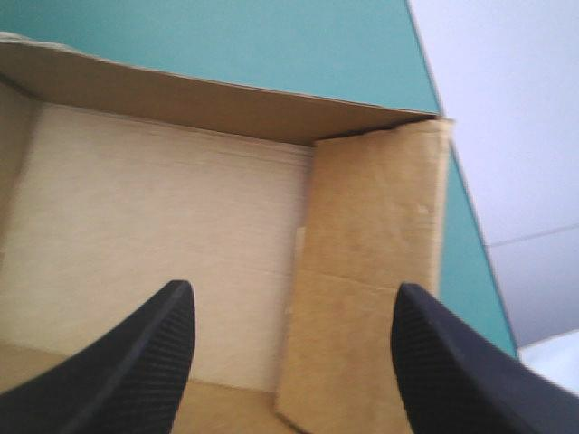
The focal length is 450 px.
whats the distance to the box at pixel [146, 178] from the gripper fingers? 23.3 cm
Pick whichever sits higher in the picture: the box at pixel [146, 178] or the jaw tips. the box at pixel [146, 178]
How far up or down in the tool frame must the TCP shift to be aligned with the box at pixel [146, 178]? 3.0 cm down
